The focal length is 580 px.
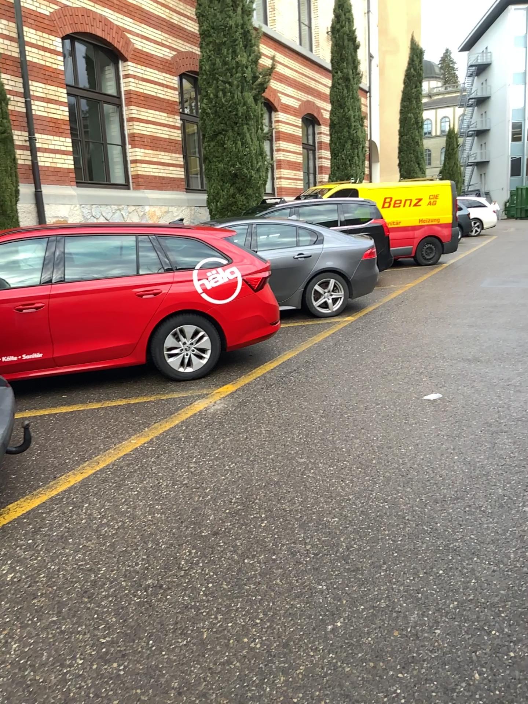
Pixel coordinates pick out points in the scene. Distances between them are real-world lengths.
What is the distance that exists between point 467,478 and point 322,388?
185cm

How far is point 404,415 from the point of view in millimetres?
4262

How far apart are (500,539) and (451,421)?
147 cm

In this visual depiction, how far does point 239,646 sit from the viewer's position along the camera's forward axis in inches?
83.0

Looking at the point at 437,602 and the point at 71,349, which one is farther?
the point at 71,349

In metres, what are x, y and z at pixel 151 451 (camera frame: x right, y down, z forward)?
(-0.73, 0.70, 3.83)

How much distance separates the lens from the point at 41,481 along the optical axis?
11.2 ft

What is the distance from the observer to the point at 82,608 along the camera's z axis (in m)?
2.34

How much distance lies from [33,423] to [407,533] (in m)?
2.82

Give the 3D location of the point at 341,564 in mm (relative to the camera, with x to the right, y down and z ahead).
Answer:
(342, 959, 2555)

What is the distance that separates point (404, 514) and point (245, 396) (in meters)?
2.14

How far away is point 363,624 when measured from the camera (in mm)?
2186

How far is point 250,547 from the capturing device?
2.70 meters

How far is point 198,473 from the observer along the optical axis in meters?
3.50

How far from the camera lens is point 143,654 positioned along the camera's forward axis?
2.09 m

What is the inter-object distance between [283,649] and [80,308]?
141 inches

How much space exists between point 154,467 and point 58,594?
1.21m

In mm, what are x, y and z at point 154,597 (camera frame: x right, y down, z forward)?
(-444, 1030, 2385)

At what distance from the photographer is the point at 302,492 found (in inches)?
126
